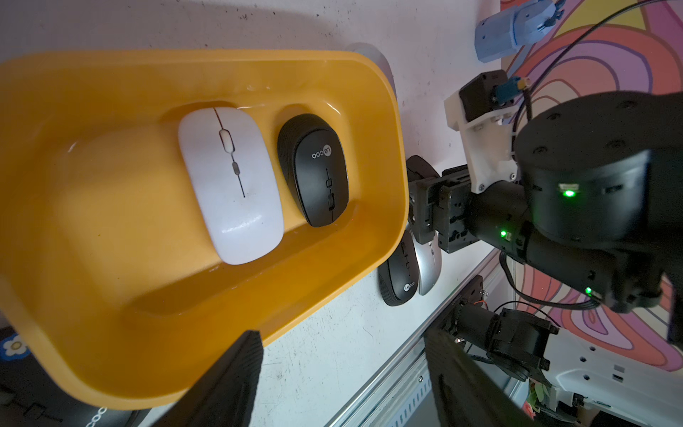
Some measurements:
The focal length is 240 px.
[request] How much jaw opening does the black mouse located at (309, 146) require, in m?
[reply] 0.057 m
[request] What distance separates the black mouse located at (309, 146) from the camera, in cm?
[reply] 19.9 cm
